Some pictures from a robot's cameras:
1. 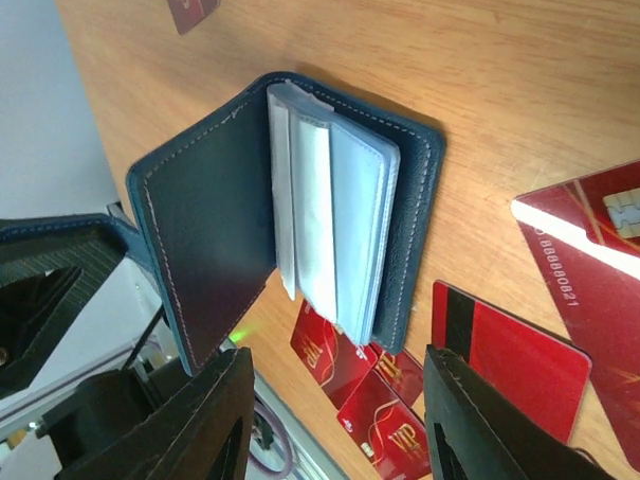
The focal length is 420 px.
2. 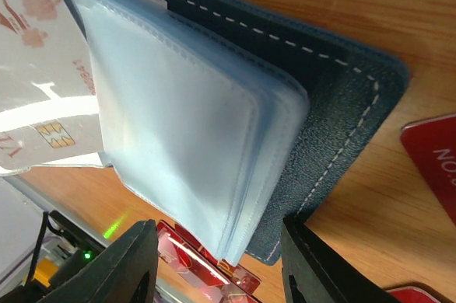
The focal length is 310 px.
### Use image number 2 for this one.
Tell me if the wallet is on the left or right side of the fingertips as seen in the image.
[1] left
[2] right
2

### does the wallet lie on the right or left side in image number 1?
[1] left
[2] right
1

